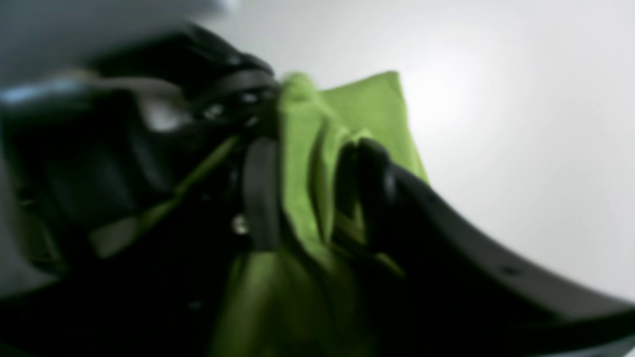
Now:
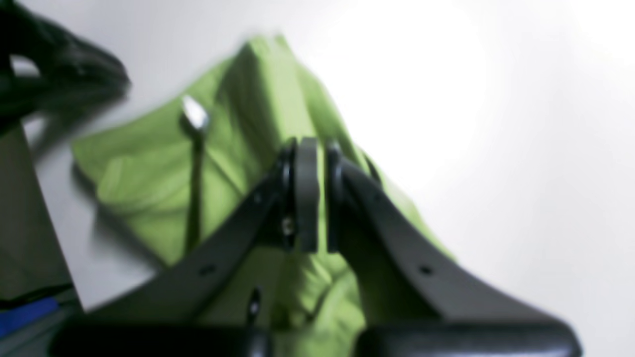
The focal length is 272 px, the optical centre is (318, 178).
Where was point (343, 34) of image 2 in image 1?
[431, 89]
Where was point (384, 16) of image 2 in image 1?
[495, 72]
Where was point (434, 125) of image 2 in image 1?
[515, 229]
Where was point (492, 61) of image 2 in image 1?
[619, 159]
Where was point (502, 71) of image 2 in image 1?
[627, 175]
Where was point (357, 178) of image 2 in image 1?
on the gripper
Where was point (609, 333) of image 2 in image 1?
out of view
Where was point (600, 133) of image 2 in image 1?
out of view
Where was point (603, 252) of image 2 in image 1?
out of view
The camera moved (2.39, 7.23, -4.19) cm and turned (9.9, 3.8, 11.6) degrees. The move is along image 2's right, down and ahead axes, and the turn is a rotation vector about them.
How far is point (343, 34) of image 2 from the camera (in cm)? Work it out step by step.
Match in image 1: (431, 89)
Lens distortion: small
With the camera's turn undone = (431, 89) rotated by (-9.9, -3.8, -11.6) degrees = (392, 122)
Shift in y = 122 − 34 = 88 px
Pixels from centre = 122 − 178 = -56 px
Depth = (focal length × move down − pixels from centre × move ahead) / shift = (272 × 7.23 − (-56) × (-4.19)) / 88 = (1966.56 − 234.64) / 88 = 1731.92 / 88 = 19.7 cm
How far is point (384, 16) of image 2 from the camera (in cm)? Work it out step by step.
Match in image 1: (495, 72)
Lens distortion: small
With the camera's turn undone = (495, 72) rotated by (-9.9, -3.8, -11.6) degrees = (443, 98)
Shift in y = 98 − 16 = 82 px
Pixels from centre = 98 − 178 = -80 px
Depth = (focal length × move down − pixels from centre × move ahead) / shift = (272 × 7.23 − (-80) × (-4.19)) / 82 = (1966.56 − 335.2) / 82 = 1631.36 / 82 = 19.9 cm
